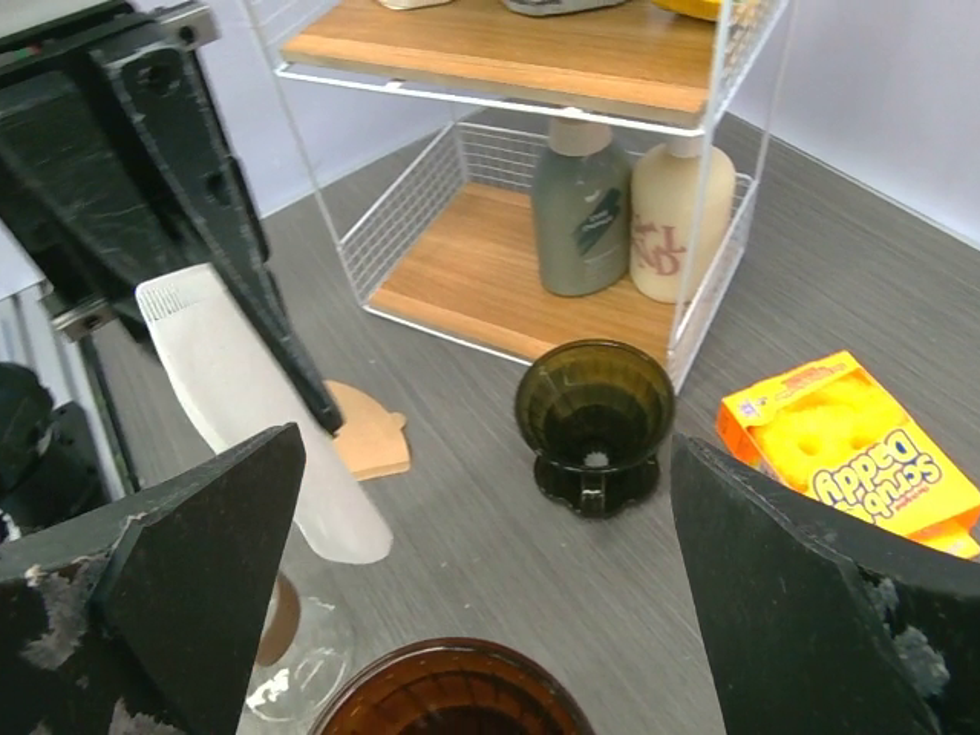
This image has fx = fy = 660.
(1) Is the filter @ <256, 398> the wrong answer to 'which is more to the left in this image, the filter @ <256, 398> or the dark green dripper @ <596, 417>?'
Answer in JSON.
Solution: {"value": "no"}
(2) If someone blew on the filter @ <256, 398> from the side facing the middle of the photo, which way would it drift in the image, left or right? Answer in JSON.
Solution: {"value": "left"}
